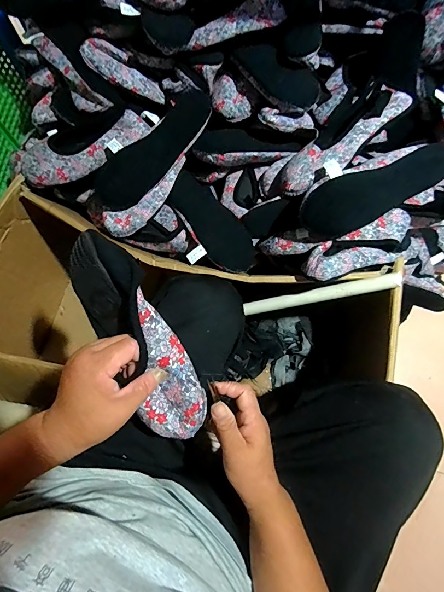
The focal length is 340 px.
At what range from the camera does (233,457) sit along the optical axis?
14.19 inches

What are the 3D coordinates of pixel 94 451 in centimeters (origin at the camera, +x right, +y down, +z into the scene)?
(-14.8, 18.1, 39.4)

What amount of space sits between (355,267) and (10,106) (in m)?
0.829

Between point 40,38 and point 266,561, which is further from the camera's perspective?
point 40,38

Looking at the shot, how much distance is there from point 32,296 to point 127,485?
527mm

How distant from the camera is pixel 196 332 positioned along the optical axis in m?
0.452

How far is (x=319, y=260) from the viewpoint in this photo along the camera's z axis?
568 mm

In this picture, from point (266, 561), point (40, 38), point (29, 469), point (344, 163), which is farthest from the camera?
point (40, 38)

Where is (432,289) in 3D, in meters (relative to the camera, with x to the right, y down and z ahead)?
(0.433, -0.013, 0.696)

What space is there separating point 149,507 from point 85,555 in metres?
0.104

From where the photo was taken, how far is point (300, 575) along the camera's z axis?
13.33 inches

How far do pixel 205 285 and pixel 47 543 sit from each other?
312 mm

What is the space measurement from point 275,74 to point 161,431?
2.128ft

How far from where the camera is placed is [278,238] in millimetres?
628

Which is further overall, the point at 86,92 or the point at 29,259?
the point at 29,259

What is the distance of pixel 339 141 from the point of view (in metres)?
0.585

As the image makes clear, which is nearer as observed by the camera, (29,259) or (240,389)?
(240,389)

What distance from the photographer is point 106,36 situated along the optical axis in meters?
0.656

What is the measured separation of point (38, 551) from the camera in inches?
9.78

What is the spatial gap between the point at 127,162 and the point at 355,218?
41.5 cm

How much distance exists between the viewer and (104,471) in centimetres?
39.8

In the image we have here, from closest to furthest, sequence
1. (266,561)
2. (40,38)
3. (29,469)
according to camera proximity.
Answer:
(29,469)
(266,561)
(40,38)

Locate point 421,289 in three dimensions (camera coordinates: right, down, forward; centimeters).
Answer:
(41.5, -1.3, 70.3)
